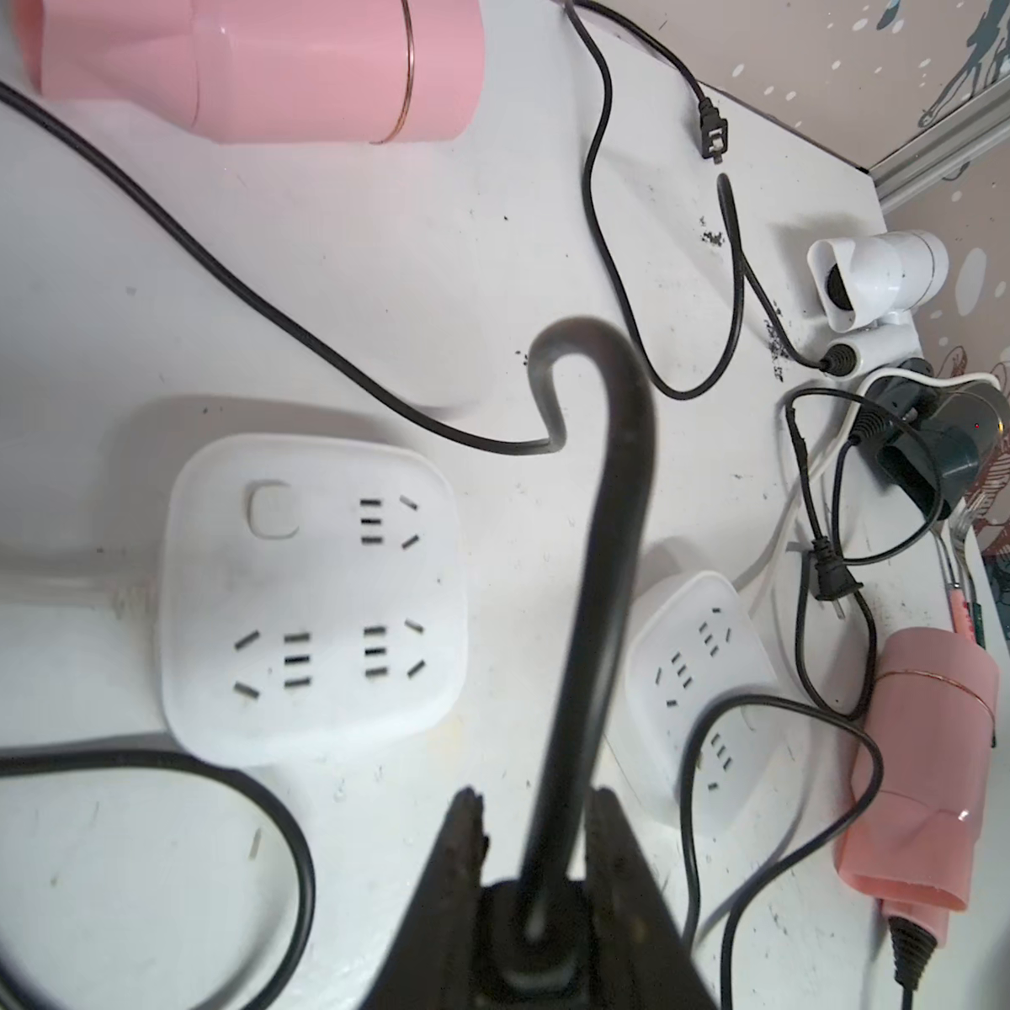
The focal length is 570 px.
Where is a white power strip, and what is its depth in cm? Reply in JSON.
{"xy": [312, 598], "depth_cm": 18.3}
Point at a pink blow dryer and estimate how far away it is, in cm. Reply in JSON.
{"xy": [251, 71], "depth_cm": 19.9}
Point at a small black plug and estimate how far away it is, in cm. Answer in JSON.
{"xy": [711, 124], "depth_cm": 42.4}
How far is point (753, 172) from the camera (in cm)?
48.4
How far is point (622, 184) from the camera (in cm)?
37.6
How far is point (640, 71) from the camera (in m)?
0.420
